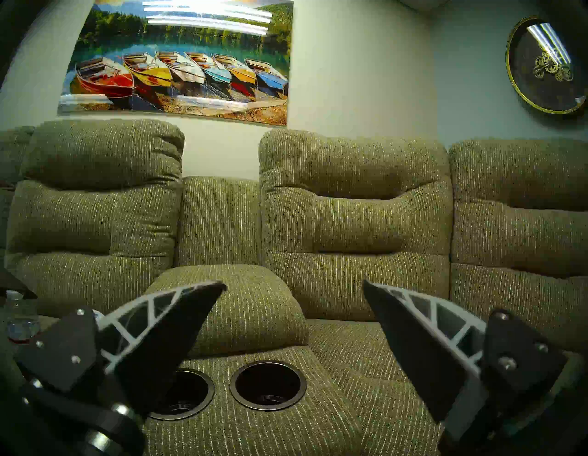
The depth of the point at column 85, row 111 is 86 centimetres.
The estimated depth of the point at column 235, row 89 from the camera is 107 centimetres.
The cup holders at column 267, row 385 lies at roughly 32 centimetres from the camera.
In this image, the depth of the point at column 176, row 223 is roughly 71 centimetres.
Of the point at column 420, row 88 and the point at column 203, row 244, the one sitting further away is the point at column 420, row 88.
Along the camera's viewing axis, the point at column 340, row 249 is 74 centimetres out.
